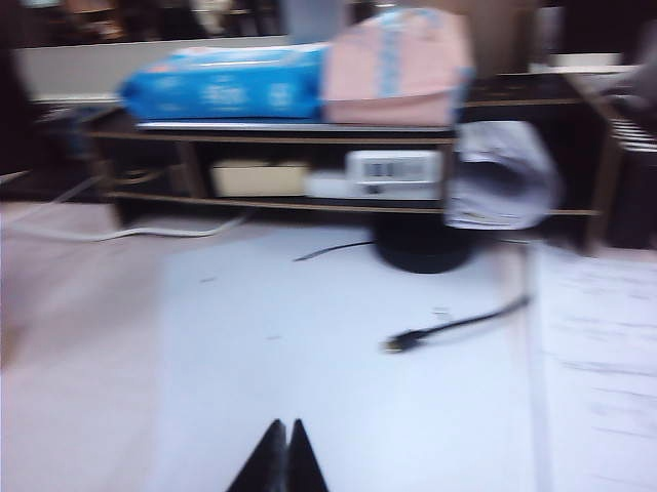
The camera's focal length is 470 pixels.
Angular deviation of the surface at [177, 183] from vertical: 1 degree
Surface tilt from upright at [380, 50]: 54 degrees
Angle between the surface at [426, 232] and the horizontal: 2 degrees
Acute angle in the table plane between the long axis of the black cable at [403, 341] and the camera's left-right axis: 21 degrees
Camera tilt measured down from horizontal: 31 degrees
